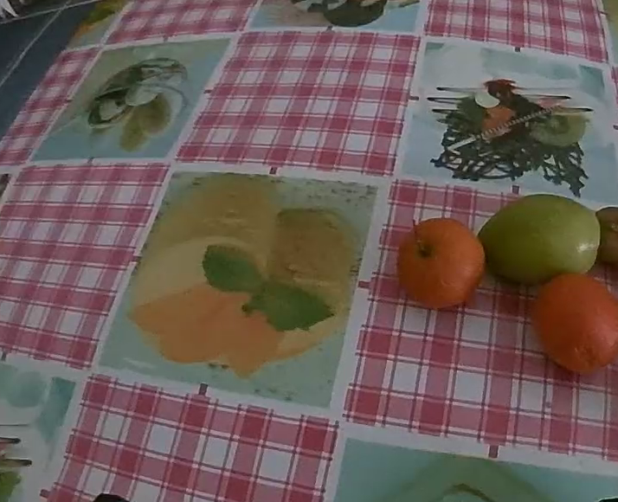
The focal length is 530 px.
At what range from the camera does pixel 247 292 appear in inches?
9.40

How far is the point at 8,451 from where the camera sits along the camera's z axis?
215 millimetres

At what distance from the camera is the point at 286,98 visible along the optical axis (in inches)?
12.03

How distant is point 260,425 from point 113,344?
8.4 centimetres

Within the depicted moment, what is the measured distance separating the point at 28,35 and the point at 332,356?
0.44 meters

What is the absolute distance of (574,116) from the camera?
0.27 metres

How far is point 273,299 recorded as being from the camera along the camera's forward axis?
23.5cm

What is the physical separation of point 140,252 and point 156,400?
0.264 feet

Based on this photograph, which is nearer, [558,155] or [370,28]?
[558,155]

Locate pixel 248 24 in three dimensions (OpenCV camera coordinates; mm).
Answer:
(-44, -162, 354)

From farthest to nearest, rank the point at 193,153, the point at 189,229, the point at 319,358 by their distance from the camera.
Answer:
1. the point at 193,153
2. the point at 189,229
3. the point at 319,358

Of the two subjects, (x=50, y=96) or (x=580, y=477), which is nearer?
(x=580, y=477)

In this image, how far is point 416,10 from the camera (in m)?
0.34

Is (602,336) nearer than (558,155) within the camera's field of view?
Yes

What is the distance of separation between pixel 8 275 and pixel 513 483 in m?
0.28

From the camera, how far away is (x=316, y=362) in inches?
8.47

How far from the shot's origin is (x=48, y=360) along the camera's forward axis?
0.783 ft

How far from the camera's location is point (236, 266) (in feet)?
0.81

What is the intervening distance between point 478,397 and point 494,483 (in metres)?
0.04

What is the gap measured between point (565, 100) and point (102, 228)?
268mm

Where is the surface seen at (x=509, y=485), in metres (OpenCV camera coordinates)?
(0.074, 0.086, 0.174)

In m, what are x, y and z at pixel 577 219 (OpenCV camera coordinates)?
(0.107, -0.016, 0.196)

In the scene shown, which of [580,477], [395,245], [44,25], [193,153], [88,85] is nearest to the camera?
[580,477]
